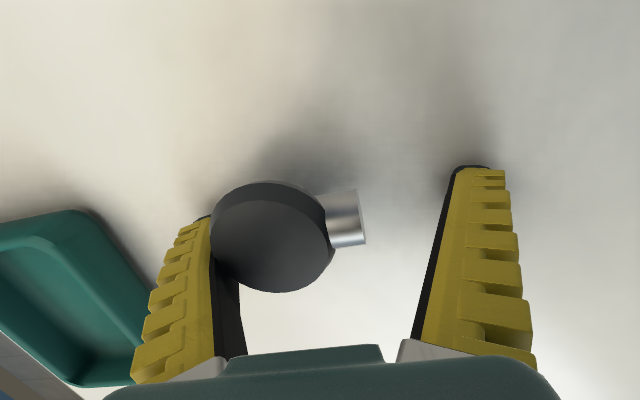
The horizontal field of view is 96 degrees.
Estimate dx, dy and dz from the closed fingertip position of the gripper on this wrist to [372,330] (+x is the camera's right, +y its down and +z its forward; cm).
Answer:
(2.7, 7.5, 4.5)

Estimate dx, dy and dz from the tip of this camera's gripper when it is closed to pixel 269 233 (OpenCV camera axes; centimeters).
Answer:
(-2.4, 0.3, -3.9)

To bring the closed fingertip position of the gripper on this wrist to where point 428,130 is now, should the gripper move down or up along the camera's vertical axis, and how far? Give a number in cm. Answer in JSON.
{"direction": "up", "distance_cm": 3.7}

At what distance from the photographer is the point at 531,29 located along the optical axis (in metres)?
0.098

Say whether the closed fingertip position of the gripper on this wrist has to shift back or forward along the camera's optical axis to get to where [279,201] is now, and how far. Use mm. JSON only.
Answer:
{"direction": "back", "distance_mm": 44}

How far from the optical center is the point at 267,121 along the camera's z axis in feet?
0.396

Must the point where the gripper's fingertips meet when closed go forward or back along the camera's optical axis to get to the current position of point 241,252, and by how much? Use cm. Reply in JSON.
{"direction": "back", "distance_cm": 3.3}

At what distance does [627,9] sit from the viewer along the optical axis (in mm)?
94

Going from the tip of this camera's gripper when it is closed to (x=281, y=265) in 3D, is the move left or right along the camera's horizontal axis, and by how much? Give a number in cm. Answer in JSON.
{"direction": "left", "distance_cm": 2.1}

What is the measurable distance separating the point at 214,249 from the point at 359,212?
56mm

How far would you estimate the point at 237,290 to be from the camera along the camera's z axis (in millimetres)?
125

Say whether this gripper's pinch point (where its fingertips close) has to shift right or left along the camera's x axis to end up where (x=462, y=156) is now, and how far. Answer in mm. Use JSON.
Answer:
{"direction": "right", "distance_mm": 54}

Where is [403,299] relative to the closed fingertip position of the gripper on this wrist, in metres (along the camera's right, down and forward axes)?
(0.042, 0.050, 0.028)

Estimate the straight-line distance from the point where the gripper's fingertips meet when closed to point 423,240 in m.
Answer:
0.048

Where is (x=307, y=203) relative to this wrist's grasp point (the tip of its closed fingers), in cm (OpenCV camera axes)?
(-1.1, -0.7, -4.0)

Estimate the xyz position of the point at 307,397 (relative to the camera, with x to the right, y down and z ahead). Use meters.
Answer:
(-0.002, 0.030, 0.044)

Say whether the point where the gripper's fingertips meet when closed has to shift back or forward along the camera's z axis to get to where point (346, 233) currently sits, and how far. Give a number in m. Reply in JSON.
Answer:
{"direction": "back", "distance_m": 0.037}

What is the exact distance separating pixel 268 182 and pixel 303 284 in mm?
43

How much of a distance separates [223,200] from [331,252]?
4.4cm

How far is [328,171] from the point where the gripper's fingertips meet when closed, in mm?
23
